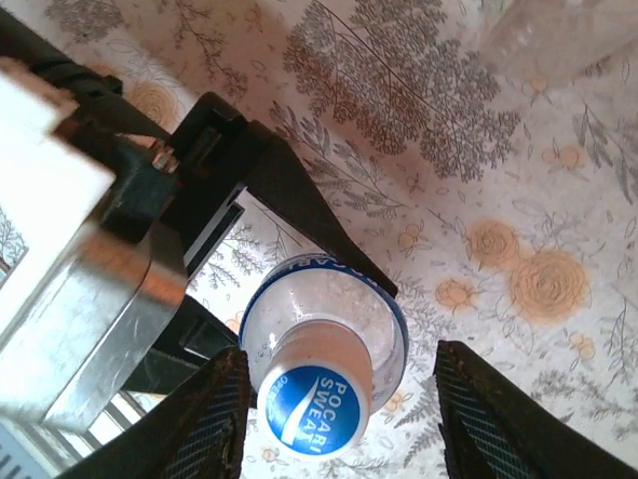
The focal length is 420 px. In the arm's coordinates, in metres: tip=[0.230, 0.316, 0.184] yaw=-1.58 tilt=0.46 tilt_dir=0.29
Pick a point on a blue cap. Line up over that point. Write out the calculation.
Blue cap: at (312, 408)
Where the gripper would land: (358, 323)
Offset right in the image ≈ -0.010 m
Offset up in the image ≈ -0.016 m
Image right, in the arm's axes = (cos(yaw), sin(yaw)) = (cos(-1.58), sin(-1.58)) = (-0.009, -1.000)
Image up, in the arm's axes = (-sin(yaw), cos(yaw)) = (1.000, -0.009)
Move = offset right × image right + offset up × image up = -0.010 × (-0.009, -1.000) + (-0.016) × (1.000, -0.009) = (-0.016, 0.010) m
Target = tip + move = (0.230, 0.316) + (-0.016, 0.010) = (0.214, 0.326) m
Distance to move = √((-0.016)² + 0.010²) = 0.019 m
Lined up already (within 0.02 m)? 0.019 < 0.02, so yes
